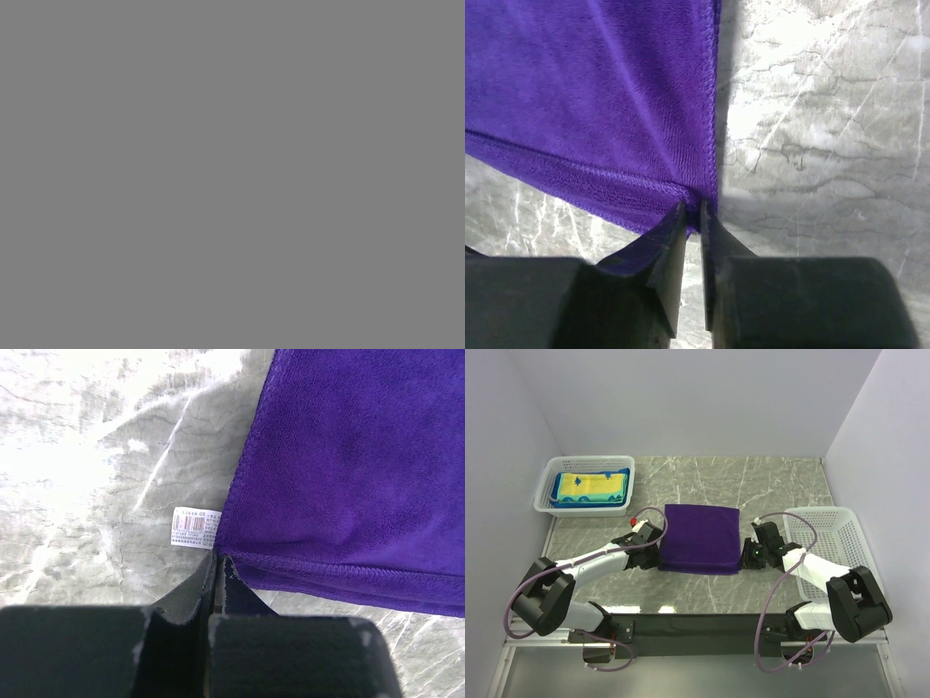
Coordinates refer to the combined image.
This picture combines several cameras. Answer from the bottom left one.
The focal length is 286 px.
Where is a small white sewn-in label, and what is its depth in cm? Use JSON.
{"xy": [195, 529], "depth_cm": 15.2}
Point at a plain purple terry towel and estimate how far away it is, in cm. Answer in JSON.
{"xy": [348, 457], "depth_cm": 15.2}
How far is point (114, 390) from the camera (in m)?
0.117
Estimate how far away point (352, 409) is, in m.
0.140
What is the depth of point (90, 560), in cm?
14.5
